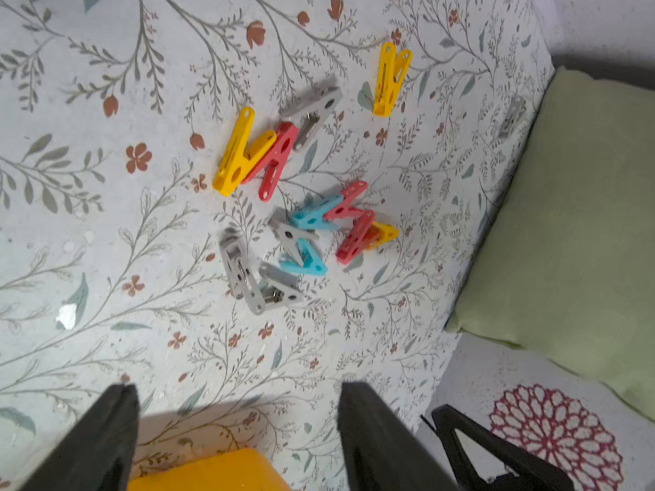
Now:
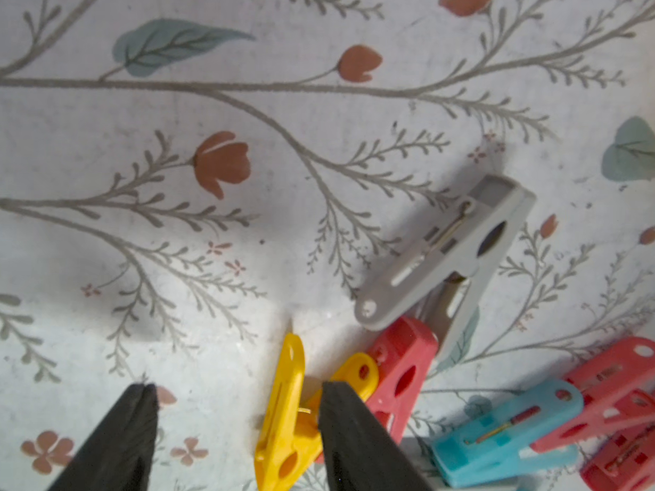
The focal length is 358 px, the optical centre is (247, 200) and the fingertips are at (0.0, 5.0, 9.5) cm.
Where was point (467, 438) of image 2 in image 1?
[304, 211]
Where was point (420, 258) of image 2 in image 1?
[305, 103]
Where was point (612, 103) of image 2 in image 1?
[362, 73]
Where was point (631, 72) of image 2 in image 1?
[368, 64]
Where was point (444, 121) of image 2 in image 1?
[321, 54]
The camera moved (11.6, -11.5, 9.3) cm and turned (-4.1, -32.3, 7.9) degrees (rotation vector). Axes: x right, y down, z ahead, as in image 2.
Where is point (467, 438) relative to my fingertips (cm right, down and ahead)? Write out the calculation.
In image 1: (304, 211)
Lens distortion: small
Corrected for the turn = (304, 211) rotated by (4.1, 32.3, -7.9) degrees = (561, 156)
Disparity in y = 156 - 438 = -282 px
Pixels from centre = 156 - 200 = -44 px
Depth = (focal length * move down - pixels from centre * move ahead) / disparity = (358 * (-11.5) - (-44) * 9.3) / (-282) = (-4117 - (-409.2)) / (-282) = -3707.8 / (-282) = 13.1 cm
Right of the camera: about 8.1 cm
Down from the camera: about 8.2 cm
Offset = (right, down, depth) - fingertips = (8.1, 8.2, 13.1) - (0.0, 5.0, 9.5) = (8.1, 3.2, 3.6) cm
If I closed now, would that point be between the fingertips? no
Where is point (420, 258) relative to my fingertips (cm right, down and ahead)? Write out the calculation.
In image 1: (305, 103)
Lens distortion: small
Corrected for the turn = (305, 103) rotated by (4.1, 32.3, -7.9) degrees = (545, 13)
Disparity in y = 13 - 258 = -245 px
Pixels from centre = 13 - 200 = -187 px
Depth = (focal length * move down - pixels from centre * move ahead) / disparity = (358 * (-11.5) - (-187) * 9.3) / (-245) = (-4117 - (-1739.1)) / (-245) = -2377.9 / (-245) = 9.7 cm
Right of the camera = (x - centre x) * depth / focal length = (420 - 247) * 9.7 / 358 = 4.7 cm
Down from the camera = (y - centre y) * depth / focal length = (258 - 200) * 9.7 / 358 = 1.6 cm
Offset = (right, down, depth) - fingertips = (4.7, 1.6, 9.7) - (0.0, 5.0, 9.5) = (4.7, -3.4, 0.2) cm
If I closed now, would that point be between the fingertips? no
